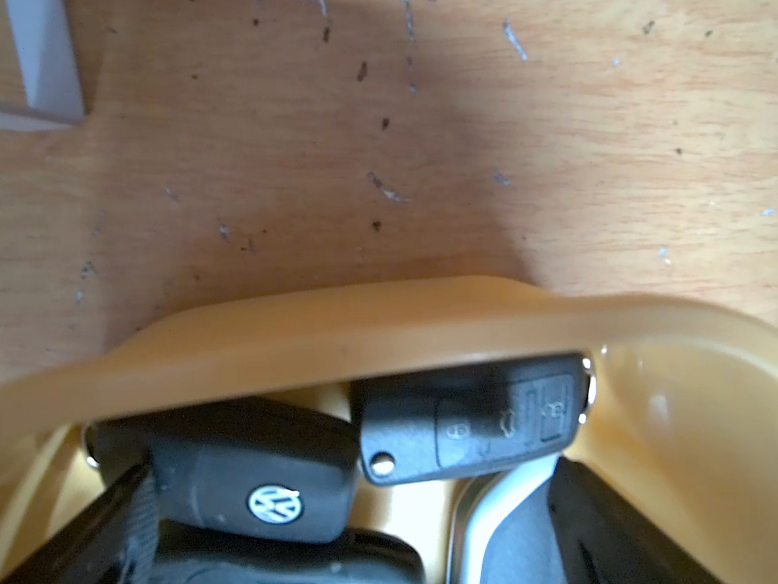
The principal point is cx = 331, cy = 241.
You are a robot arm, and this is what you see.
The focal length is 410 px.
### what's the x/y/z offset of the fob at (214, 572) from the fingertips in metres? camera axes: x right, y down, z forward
(-0.032, 0.021, 0.002)

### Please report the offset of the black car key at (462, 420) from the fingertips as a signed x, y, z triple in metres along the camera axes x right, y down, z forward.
(0.028, -0.011, 0.007)

